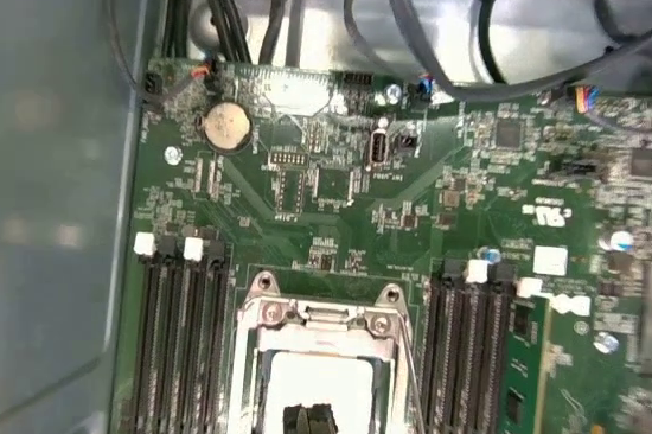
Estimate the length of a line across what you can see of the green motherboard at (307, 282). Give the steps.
Physical span ≈ 22.6 cm
Edges: (125, 277), (645, 294)
Apparent span = √((645 − 125)² + (294 − 277)²) = 520 px
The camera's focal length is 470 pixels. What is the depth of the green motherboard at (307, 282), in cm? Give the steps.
Depth = focal length × physical span ÷ apparent span = 470 × 22.6 ÷ 520 = 20.4 cm
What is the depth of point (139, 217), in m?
0.21
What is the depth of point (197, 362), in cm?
20.6
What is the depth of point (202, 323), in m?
0.21
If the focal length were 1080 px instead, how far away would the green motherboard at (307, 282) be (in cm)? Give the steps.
Depth = focal length × physical span ÷ apparent span = 1080 × 22.6 ÷ 520 = 46.9 cm
